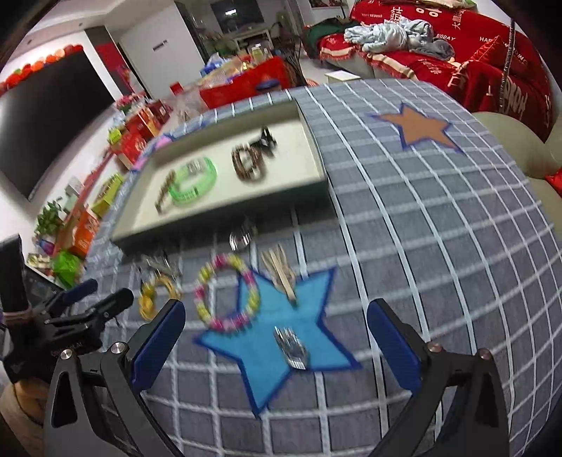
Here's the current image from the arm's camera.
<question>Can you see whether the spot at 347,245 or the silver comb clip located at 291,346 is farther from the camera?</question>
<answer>It would be the spot at 347,245.</answer>
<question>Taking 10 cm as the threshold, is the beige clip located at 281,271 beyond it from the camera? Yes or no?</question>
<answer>yes</answer>
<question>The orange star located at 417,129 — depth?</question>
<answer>24 cm from the camera.</answer>
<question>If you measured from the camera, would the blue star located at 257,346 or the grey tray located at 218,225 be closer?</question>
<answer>Going with the blue star.</answer>
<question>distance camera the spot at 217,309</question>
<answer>Roughly 18 cm.</answer>
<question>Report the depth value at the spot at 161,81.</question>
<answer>The camera is 317 cm from the spot at 161,81.</answer>
